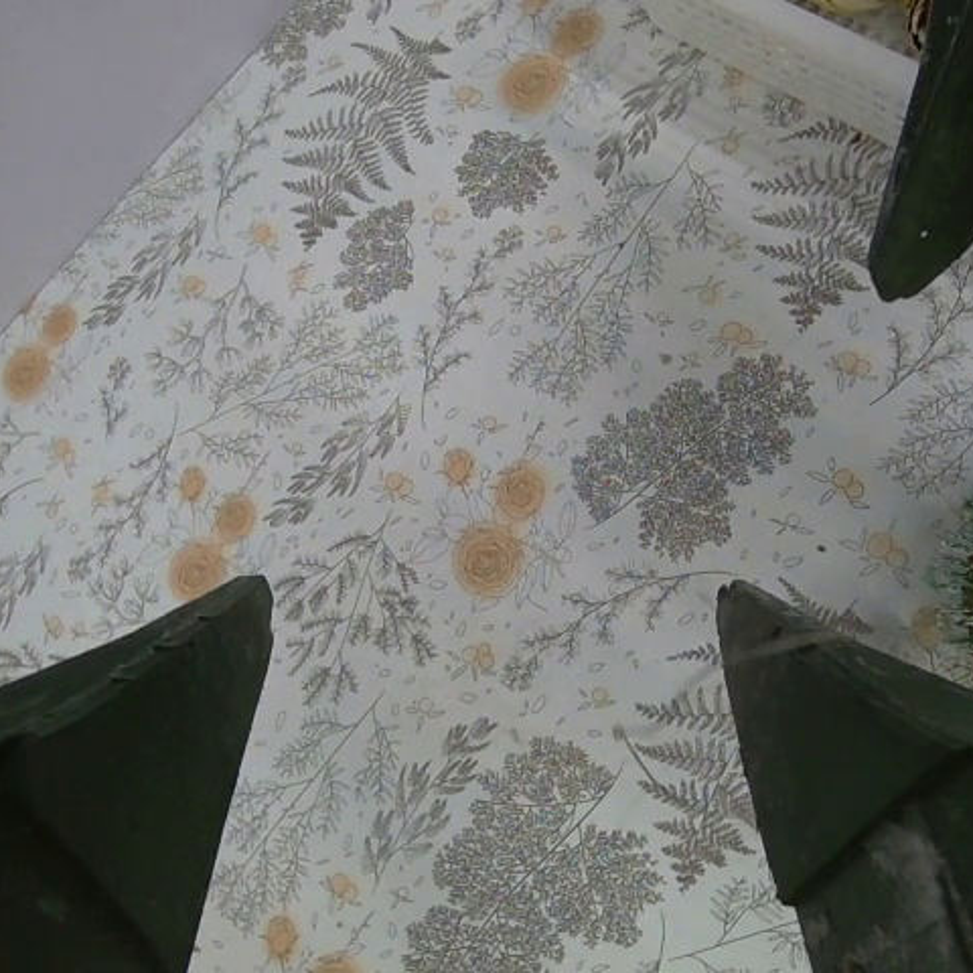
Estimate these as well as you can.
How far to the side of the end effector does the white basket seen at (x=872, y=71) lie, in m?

0.152 m to the right

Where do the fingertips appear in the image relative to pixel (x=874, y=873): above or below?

Above

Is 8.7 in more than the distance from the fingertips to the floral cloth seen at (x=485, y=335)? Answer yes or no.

No

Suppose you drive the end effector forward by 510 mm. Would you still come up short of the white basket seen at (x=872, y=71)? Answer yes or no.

No

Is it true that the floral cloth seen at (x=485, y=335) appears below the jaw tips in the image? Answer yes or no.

No

